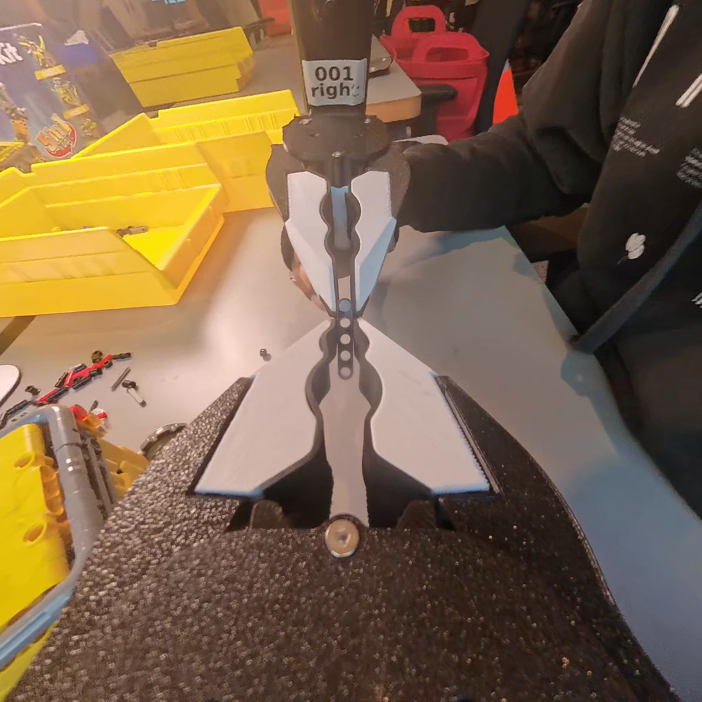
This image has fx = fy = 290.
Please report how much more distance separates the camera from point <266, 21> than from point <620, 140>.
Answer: 210.9 cm.
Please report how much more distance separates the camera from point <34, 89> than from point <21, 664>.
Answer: 34.6 cm.
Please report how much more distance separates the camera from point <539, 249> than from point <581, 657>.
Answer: 36.0 cm.
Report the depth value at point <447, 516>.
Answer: 6.0 cm.
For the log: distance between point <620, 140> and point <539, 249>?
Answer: 21.3 cm.
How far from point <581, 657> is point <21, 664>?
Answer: 13.9 cm.
